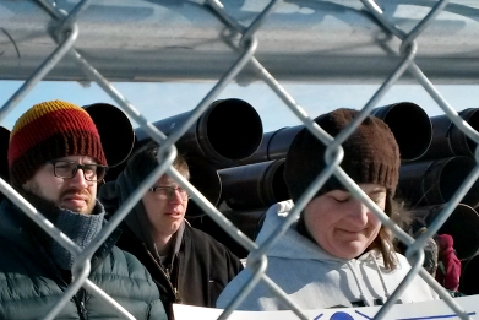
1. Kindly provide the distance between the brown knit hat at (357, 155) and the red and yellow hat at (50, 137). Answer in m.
0.60
